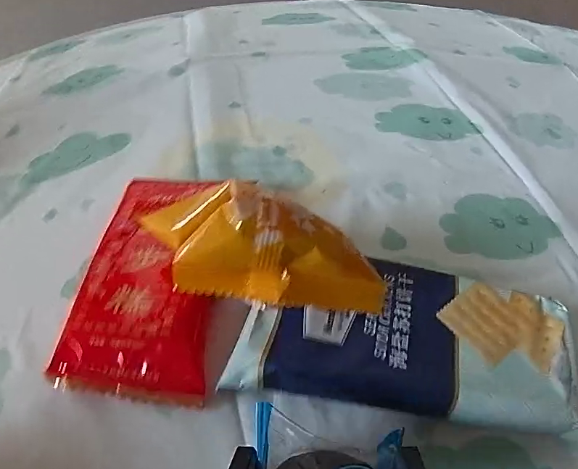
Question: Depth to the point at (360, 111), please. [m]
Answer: I'd estimate 0.268 meters.

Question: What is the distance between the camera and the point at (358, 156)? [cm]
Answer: 23.3 centimeters from the camera.

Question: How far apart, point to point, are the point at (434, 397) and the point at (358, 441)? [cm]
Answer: It's about 2.8 centimeters.

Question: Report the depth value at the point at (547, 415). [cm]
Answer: It's 11.5 centimeters away.

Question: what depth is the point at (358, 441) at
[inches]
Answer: The point at (358, 441) sits about 5.1 inches away.

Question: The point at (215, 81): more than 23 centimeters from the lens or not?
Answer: Yes.

